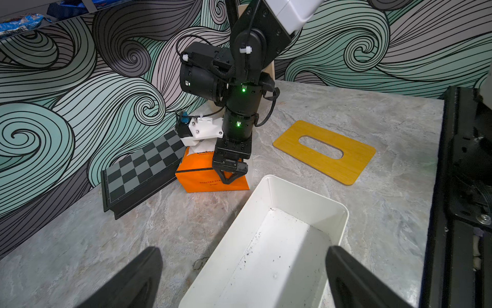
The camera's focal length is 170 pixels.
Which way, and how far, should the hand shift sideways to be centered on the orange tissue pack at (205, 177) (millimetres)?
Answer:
Something like 81 mm left.
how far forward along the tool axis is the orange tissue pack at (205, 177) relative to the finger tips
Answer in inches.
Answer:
Approx. 9.9 in.
